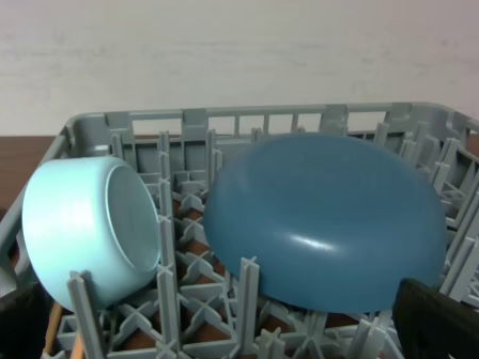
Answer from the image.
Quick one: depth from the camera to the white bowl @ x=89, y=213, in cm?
21.4 cm

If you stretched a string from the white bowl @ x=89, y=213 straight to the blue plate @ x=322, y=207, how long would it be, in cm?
15.4 cm

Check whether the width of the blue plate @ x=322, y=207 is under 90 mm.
Nope

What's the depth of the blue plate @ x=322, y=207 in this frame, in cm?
24.1 cm

